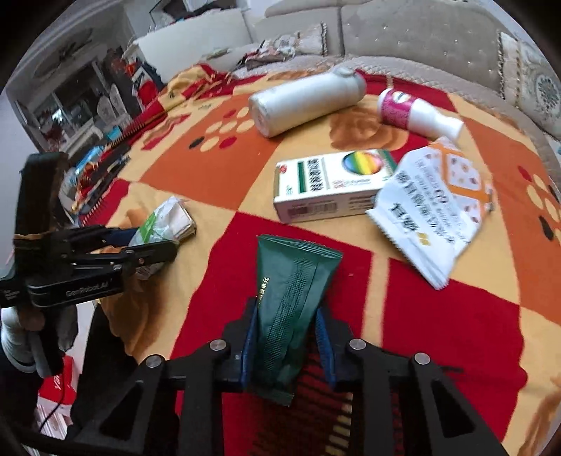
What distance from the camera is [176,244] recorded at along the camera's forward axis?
188 millimetres

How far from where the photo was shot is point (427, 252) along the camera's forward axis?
0.393 ft

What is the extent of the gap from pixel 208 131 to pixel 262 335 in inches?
14.48

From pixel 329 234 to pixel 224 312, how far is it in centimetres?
9.7

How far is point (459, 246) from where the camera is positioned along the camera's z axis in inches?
4.67

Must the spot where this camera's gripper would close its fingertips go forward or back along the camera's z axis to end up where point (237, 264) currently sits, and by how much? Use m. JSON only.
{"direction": "forward", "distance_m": 0.039}

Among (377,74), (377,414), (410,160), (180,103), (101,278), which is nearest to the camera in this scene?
(377,414)

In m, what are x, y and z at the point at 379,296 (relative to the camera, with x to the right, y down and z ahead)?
(0.063, 0.031, 0.129)

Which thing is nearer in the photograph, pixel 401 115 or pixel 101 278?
pixel 101 278

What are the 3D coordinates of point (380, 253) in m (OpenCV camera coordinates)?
(0.070, 0.003, 0.144)

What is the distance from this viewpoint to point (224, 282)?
162mm

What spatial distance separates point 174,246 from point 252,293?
9.1 centimetres

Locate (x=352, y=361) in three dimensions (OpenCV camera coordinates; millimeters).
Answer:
(26, 42, 70)

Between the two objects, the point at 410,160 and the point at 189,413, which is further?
the point at 410,160

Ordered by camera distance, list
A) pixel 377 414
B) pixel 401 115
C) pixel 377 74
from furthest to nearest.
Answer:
pixel 377 74, pixel 401 115, pixel 377 414

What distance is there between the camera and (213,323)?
145mm

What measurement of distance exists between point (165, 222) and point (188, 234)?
26mm

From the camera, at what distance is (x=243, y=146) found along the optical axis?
26.6cm

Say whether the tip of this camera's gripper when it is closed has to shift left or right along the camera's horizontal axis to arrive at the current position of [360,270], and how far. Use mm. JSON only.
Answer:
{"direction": "right", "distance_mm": 52}

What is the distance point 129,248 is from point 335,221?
16.7 cm

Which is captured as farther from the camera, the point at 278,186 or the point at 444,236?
the point at 278,186

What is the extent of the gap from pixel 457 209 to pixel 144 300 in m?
0.282

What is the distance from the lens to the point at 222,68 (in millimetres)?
1157

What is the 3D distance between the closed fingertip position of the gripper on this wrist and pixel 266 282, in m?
0.030

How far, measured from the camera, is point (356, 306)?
5.09 inches

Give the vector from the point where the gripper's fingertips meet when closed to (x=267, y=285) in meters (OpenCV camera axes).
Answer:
(-0.009, -0.018, -0.022)

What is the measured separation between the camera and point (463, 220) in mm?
122
